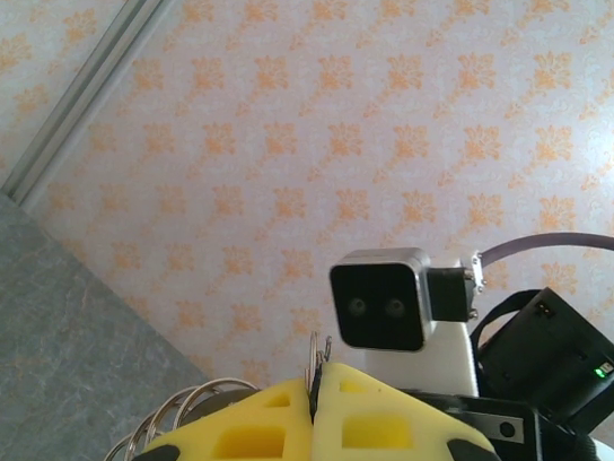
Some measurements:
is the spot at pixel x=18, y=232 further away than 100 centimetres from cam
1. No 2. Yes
1

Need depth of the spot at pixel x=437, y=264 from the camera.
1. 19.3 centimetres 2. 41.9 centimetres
1

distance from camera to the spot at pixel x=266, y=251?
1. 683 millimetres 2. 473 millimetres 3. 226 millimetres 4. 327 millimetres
1

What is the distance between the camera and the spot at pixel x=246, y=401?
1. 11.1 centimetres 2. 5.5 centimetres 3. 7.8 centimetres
3

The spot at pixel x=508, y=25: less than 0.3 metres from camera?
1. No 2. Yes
1

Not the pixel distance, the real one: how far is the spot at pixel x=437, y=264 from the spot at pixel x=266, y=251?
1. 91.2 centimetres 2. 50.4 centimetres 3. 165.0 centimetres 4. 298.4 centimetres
2

